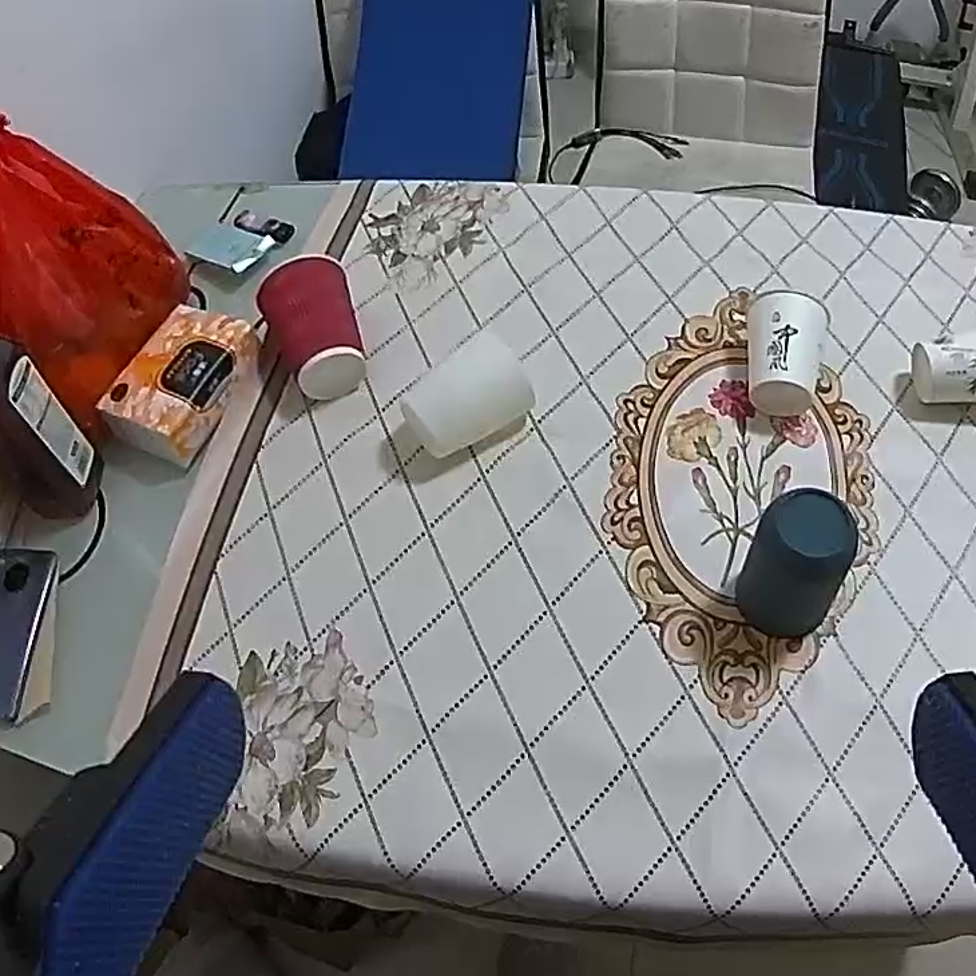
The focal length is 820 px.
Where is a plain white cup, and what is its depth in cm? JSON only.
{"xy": [468, 399], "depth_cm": 63.3}
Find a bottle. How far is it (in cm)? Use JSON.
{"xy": [14, 425], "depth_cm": 53.3}
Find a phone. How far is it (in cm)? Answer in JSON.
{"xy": [7, 653], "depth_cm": 54.0}
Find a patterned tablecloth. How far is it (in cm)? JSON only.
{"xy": [515, 679], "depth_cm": 54.4}
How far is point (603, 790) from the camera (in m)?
0.49
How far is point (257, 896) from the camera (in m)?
1.00
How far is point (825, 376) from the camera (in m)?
0.69
